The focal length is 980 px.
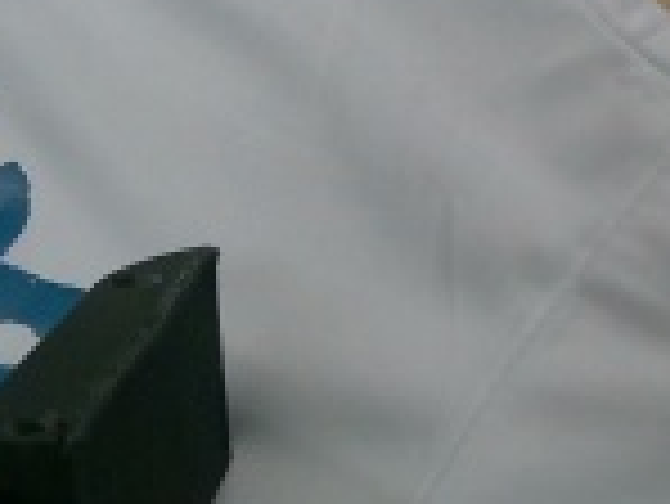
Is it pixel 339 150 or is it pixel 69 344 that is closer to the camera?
pixel 69 344

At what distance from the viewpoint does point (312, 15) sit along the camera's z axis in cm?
12.0

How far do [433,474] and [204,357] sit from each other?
0.023m

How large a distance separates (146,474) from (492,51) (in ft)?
0.203

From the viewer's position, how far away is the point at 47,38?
12.4cm

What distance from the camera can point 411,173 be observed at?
103 mm

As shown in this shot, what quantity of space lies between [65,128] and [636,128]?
2.52 inches

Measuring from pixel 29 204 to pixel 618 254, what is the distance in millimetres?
63

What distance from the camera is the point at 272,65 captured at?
11.7 cm

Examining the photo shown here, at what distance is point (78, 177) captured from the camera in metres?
0.111

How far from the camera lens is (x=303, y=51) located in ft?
0.384

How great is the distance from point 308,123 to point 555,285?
3.4cm

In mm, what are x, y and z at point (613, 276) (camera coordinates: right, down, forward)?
(28, 2, 94)

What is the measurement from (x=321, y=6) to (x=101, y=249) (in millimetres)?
40

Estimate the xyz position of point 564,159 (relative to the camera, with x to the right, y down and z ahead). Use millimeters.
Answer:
(24, -10, 100)

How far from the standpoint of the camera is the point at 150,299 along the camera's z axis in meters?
0.084

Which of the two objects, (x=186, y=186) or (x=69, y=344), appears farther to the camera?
(x=186, y=186)

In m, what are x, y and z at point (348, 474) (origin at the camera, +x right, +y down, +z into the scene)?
(0.002, 0.021, 0.092)

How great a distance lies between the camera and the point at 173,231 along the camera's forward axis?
10.6cm

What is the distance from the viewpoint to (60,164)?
4.44 inches

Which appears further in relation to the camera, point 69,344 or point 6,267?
point 6,267
